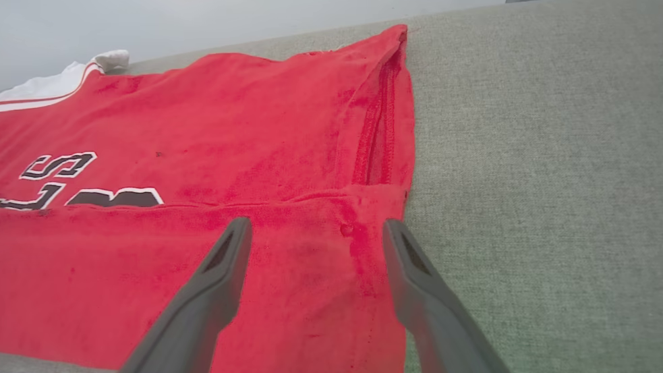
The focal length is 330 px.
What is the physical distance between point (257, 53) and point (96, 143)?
0.149 m

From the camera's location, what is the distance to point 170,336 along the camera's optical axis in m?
0.064

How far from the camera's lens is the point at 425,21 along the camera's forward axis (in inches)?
10.35

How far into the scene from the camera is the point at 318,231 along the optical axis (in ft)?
0.518

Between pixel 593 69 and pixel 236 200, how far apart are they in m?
0.231

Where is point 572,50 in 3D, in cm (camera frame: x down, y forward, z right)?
(-9.0, 21.8, 15.9)

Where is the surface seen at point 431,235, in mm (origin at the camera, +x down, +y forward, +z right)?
(24, 165, 48)

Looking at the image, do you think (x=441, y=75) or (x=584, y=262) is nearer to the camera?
(x=584, y=262)

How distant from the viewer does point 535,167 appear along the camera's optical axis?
0.176 m

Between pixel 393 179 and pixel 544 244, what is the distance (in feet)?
0.241

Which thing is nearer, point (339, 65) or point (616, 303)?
point (616, 303)

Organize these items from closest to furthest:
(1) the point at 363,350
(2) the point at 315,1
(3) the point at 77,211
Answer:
(1) the point at 363,350
(3) the point at 77,211
(2) the point at 315,1

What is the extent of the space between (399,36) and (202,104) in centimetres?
15.0

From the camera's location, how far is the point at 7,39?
48.6 centimetres

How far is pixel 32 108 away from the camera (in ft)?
0.967

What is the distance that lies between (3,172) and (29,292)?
138 millimetres

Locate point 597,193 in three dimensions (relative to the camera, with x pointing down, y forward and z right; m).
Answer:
(0.003, 0.163, 0.127)

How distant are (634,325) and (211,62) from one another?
0.937ft

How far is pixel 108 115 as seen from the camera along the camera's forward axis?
25.8 cm

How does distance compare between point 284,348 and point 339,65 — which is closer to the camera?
point 284,348

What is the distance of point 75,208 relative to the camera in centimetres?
19.5

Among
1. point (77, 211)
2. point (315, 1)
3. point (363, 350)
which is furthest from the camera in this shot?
point (315, 1)

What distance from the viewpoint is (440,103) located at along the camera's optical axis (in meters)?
0.210
